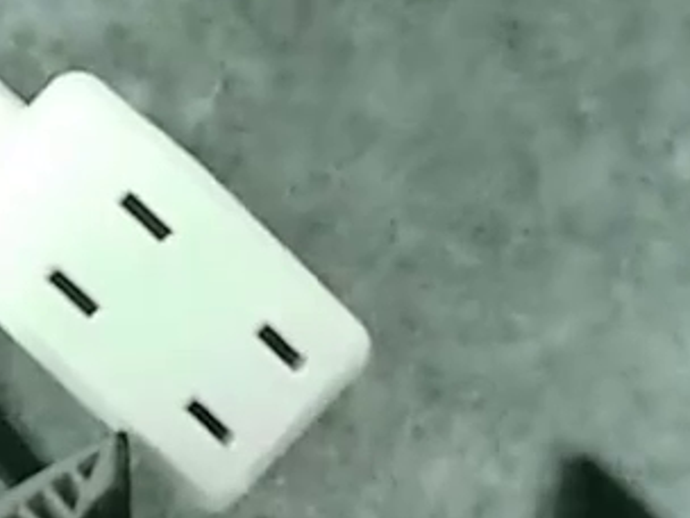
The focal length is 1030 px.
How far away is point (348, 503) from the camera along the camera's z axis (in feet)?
0.443

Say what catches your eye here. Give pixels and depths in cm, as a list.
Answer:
- outlet socket (141,285): 11.2 cm

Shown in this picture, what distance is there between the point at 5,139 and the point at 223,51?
1.03 inches

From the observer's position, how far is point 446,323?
0.131 metres

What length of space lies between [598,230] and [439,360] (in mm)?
25

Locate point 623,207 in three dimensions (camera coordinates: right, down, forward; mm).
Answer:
(33, -6, 132)

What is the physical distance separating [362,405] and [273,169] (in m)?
0.033

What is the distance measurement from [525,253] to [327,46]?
0.036 metres

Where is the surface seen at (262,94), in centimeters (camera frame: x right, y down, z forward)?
(-0.9, -1.9, 11.6)

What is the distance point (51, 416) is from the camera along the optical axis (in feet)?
0.398

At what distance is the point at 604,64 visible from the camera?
0.413ft

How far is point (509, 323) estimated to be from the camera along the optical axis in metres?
0.133

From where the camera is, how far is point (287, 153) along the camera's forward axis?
0.389 feet

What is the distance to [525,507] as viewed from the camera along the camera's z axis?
14.2 centimetres

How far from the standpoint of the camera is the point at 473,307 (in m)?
0.131
